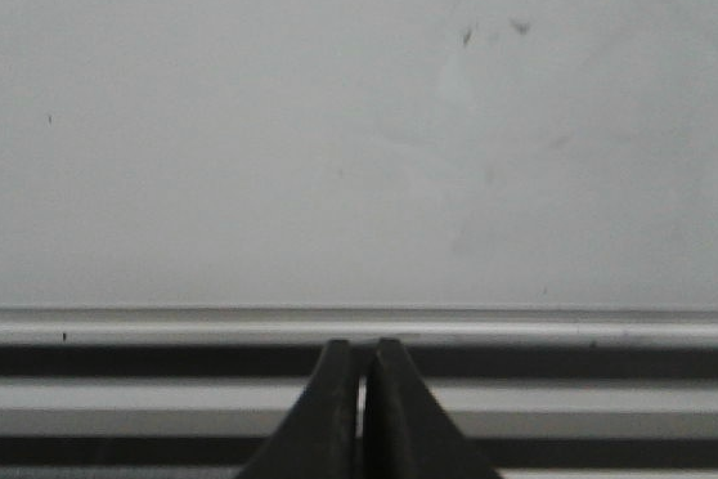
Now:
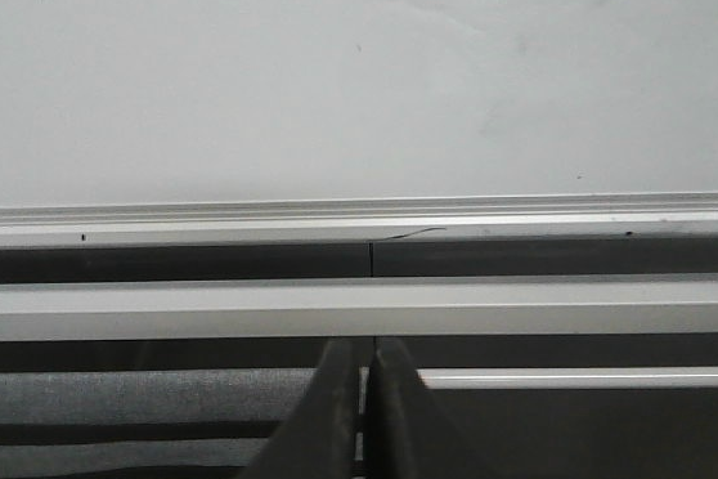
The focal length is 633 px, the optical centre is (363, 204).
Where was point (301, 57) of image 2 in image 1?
[285, 176]
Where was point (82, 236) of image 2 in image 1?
[63, 335]
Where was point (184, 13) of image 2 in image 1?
[176, 134]
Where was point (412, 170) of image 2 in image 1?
[387, 280]
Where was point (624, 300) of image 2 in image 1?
[591, 407]
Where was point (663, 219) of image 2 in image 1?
[625, 332]
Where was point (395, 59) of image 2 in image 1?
[373, 181]
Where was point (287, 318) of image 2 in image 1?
[261, 418]
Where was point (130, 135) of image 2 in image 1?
[117, 241]
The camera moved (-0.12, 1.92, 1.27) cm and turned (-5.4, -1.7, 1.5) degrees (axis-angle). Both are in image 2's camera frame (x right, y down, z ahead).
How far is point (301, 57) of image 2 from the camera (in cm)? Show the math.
Same point in image 1: (285, 176)
Lens distortion: small
Without the rotation = (285, 176) rotated by (5.4, 1.7, -1.5) degrees = (302, 118)
Parallax in y = 118 - 57 = 61 px
Pixels from centre = 118 - 204 = -86 px
Depth = (focal length · move down - pixels from centre · move ahead) / parallax = (633 · 1.92 - (-86) · 1.27) / 61 = (1215.36 - (-109.22)) / 61 = 1324.58 / 61 = 21.7 cm
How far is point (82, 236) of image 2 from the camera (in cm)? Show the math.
Same point in image 1: (63, 335)
Lens distortion: small
Without the rotation = (63, 335) rotated by (5.4, 1.7, -1.5) degrees = (93, 280)
Parallax in y = 280 - 236 = 44 px
Pixels from centre = 280 - 204 = 76 px
Depth = (focal length · move down - pixels from centre · move ahead) / parallax = (633 · 1.92 - 76 · 1.27) / 44 = (1215.36 - 96.52) / 44 = 1118.84 / 44 = 25.4 cm
